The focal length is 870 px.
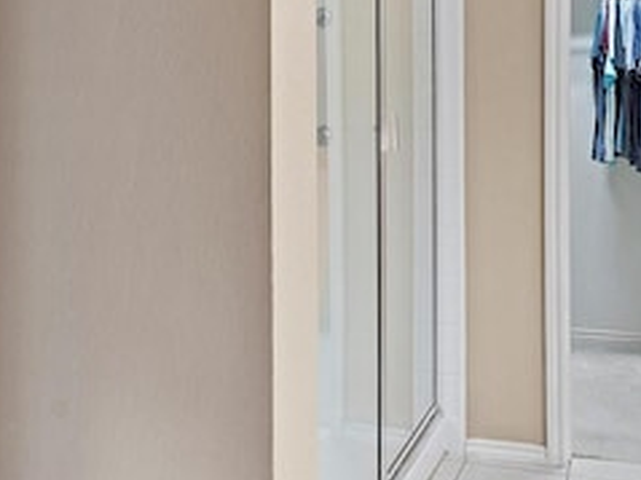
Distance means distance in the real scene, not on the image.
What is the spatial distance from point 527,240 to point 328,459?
3.65ft

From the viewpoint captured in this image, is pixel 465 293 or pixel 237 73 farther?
pixel 465 293

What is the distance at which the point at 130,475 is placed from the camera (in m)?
1.23

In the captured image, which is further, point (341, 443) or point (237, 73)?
point (341, 443)

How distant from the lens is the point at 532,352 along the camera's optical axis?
2749 mm

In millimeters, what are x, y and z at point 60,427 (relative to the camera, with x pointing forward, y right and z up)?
(1254, -364, -256)

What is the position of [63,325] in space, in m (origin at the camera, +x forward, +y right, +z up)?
(1.23, -0.36, -0.12)

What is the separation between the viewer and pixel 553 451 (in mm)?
2760

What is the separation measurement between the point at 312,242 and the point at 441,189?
60.3 inches

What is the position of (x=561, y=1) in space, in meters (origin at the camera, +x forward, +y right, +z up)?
(2.55, 0.72, 0.72)

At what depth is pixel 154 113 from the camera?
3.76 ft

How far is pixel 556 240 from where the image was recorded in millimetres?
2665

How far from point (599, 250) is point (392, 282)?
2410 millimetres

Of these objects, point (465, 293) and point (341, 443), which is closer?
point (341, 443)

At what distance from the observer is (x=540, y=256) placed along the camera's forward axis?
2.70 metres

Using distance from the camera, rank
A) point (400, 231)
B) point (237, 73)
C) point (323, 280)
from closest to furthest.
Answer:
point (237, 73) < point (323, 280) < point (400, 231)

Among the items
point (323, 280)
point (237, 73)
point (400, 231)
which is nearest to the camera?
point (237, 73)

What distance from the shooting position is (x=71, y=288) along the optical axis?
1220mm

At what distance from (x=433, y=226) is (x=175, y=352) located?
1.67 m

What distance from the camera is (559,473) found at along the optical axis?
8.93ft

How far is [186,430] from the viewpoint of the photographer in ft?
3.91

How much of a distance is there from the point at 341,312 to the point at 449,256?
87 cm

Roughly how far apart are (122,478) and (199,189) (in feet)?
1.35
